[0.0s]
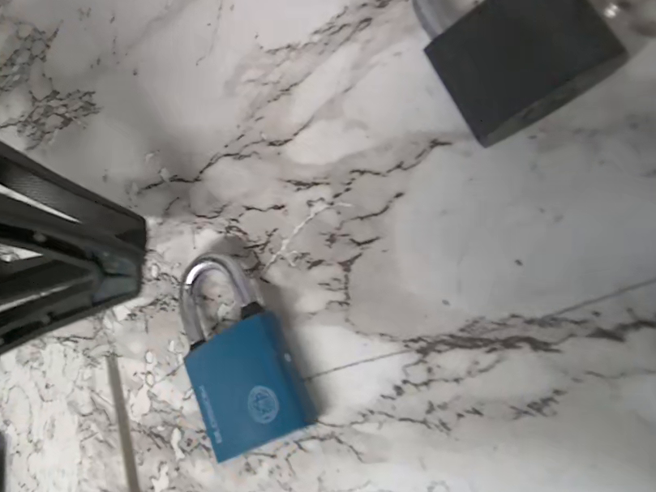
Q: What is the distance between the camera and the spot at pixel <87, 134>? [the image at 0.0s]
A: 23.1 cm
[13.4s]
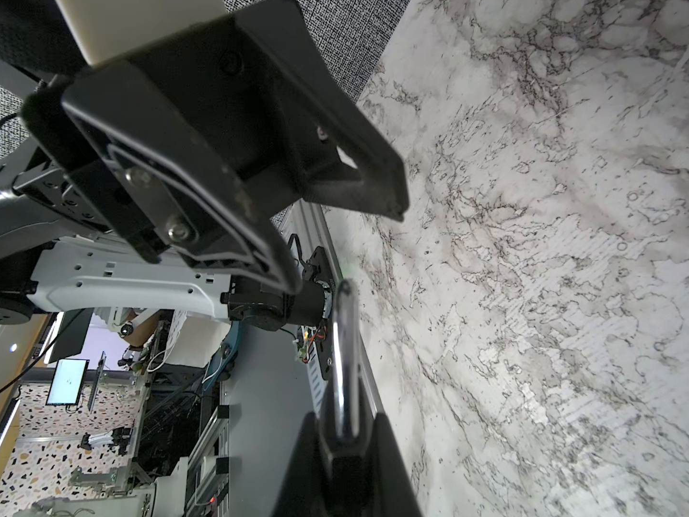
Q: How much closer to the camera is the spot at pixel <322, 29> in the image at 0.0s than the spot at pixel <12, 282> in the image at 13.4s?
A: 15.1 cm
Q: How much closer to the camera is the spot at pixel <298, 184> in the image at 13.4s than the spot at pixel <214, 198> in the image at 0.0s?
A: 5.7 cm
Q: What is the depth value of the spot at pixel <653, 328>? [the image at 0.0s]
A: 14.1 cm
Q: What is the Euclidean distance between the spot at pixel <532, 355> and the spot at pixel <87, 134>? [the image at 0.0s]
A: 18.9 cm
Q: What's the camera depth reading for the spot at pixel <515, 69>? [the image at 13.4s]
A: 29.3 cm
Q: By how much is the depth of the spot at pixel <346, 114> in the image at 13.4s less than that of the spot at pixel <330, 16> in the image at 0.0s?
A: 9.5 cm
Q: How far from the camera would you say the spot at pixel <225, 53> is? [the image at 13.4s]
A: 10.8 cm
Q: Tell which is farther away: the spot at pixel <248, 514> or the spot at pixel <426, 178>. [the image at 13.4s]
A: the spot at pixel <248, 514>
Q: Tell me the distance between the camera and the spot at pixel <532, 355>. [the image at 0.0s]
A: 15.0 cm
